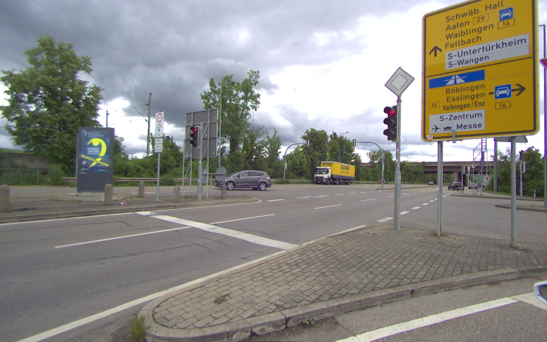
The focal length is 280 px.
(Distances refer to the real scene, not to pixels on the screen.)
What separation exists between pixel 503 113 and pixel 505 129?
347 millimetres

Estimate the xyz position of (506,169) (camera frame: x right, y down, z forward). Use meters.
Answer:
(39.36, -0.66, 47.90)

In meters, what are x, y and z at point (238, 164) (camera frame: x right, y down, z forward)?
(-4.75, -1.05, 36.22)

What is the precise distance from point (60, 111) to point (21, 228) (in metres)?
17.3

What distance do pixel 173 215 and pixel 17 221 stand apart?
3718 millimetres

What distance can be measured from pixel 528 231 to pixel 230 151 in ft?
107

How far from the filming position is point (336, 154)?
211 ft

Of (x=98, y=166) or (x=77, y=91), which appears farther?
(x=77, y=91)

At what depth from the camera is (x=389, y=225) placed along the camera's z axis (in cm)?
789

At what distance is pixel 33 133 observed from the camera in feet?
62.9

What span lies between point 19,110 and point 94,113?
4.34m

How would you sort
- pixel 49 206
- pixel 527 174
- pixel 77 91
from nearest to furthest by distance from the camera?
pixel 49 206, pixel 77 91, pixel 527 174

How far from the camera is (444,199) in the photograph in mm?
20348

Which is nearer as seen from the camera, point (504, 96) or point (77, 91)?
point (504, 96)

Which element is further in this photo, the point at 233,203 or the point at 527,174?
the point at 527,174

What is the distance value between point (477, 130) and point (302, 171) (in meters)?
44.9

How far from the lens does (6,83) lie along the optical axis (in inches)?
750

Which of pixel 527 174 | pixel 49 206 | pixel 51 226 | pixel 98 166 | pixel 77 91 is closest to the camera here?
pixel 51 226

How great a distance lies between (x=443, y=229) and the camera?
27.5 ft

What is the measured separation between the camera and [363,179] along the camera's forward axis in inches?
3011

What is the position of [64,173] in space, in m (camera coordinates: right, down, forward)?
(-15.51, 0.01, 20.61)

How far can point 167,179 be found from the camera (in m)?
25.8

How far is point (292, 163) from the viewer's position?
5125cm
